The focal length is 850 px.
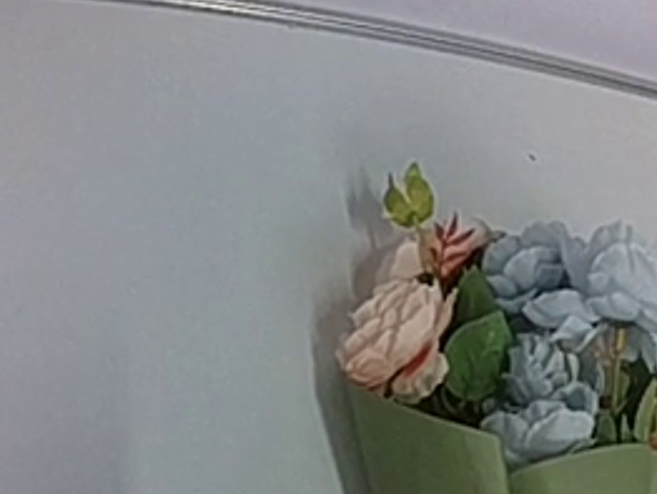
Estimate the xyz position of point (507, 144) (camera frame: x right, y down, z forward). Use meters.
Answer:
(0.123, -0.072, 0.578)

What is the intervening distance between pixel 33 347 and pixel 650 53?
22.55 inches

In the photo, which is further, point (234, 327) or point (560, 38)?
point (560, 38)

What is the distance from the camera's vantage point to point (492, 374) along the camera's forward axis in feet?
1.238

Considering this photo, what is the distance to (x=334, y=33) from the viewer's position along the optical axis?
59.6 cm

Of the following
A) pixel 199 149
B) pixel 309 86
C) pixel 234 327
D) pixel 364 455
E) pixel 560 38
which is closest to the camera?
pixel 364 455

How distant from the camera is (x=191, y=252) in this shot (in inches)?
17.42

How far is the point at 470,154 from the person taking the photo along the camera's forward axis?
0.559m

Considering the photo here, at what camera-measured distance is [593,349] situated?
0.362m

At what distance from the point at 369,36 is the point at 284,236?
0.729 feet

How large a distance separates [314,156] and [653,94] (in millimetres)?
369

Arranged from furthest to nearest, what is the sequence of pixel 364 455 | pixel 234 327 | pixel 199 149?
pixel 199 149
pixel 234 327
pixel 364 455

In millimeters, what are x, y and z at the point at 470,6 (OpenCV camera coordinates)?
(109, -190, 647)

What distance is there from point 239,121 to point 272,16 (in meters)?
0.123

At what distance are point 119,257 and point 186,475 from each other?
12.2 centimetres

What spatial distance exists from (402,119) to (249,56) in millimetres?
109

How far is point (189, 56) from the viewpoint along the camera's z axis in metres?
0.538

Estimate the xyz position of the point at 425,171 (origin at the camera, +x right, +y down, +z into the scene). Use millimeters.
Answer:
(60, -48, 535)

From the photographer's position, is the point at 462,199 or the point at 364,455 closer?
the point at 364,455

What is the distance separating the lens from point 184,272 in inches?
17.09

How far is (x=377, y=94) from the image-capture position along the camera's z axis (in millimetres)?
567

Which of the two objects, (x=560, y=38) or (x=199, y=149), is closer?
(x=199, y=149)

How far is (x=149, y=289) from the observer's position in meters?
0.421
